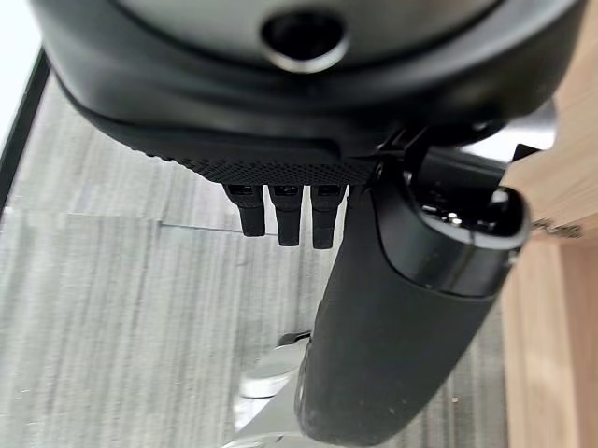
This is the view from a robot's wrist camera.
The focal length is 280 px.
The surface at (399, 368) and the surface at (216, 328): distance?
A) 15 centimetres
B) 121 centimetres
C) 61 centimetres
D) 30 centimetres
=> C
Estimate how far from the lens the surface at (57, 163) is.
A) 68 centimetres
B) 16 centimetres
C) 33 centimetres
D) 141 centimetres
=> A
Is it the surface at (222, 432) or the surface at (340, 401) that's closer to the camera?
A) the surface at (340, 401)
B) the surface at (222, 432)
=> A
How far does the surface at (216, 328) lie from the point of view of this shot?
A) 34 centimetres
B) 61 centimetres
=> B
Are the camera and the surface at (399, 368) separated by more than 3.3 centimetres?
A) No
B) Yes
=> B
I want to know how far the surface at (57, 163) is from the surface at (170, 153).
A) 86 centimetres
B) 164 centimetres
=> A
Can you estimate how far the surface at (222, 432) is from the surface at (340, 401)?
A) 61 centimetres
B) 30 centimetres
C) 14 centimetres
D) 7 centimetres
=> A
